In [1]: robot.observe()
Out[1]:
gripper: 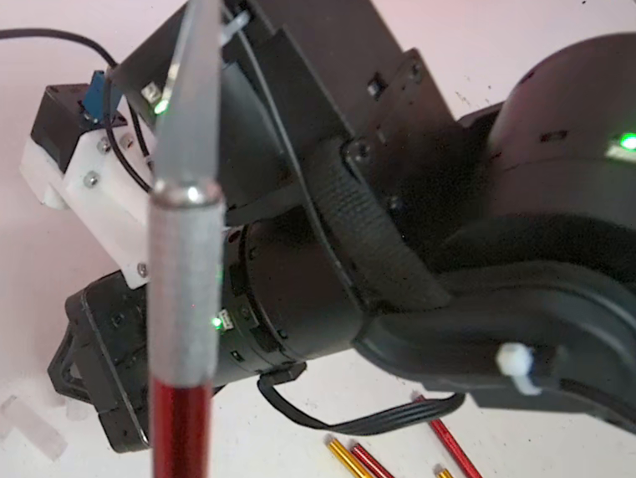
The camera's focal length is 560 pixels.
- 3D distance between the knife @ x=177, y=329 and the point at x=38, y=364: 29 centimetres
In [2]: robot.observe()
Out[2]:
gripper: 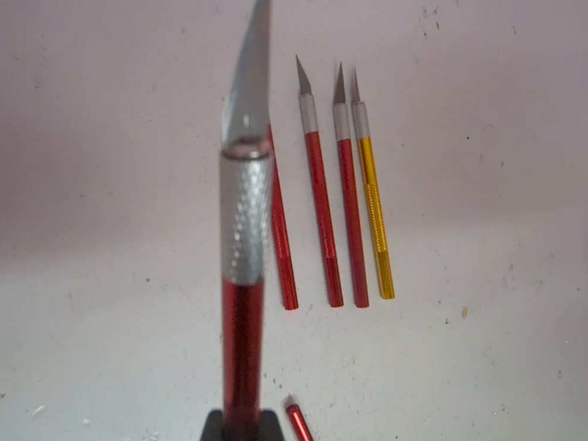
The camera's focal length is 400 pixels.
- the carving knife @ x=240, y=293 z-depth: 7 centimetres
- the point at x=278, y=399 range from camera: 21 centimetres
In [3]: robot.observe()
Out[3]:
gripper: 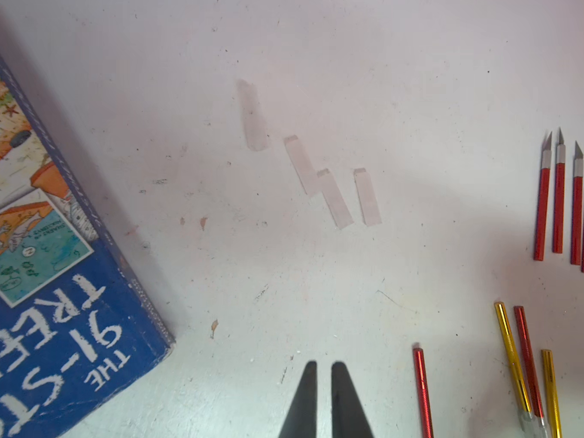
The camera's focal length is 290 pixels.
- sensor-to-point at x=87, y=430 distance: 17 centimetres
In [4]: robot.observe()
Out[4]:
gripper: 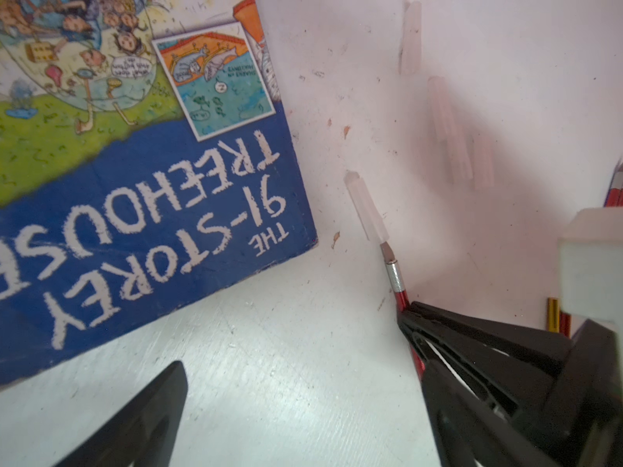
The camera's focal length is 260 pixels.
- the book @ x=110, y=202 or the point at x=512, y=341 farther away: the point at x=512, y=341
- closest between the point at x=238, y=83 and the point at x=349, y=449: the point at x=238, y=83
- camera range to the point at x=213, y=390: 14 centimetres
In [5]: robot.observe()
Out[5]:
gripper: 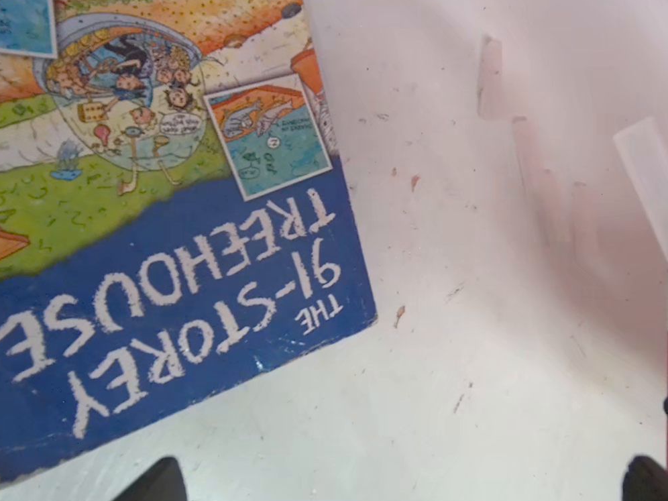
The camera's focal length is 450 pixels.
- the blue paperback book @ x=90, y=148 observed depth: 15 centimetres
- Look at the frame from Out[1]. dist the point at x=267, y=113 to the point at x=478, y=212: 6 centimetres
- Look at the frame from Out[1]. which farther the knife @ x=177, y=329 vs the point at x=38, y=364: the point at x=38, y=364
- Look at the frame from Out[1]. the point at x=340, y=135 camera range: 15 centimetres
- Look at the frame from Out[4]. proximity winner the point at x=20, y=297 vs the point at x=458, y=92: the point at x=20, y=297
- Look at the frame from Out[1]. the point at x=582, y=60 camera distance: 17 centimetres
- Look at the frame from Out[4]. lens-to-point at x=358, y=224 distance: 17 centimetres
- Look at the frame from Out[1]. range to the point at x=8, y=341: 31 centimetres
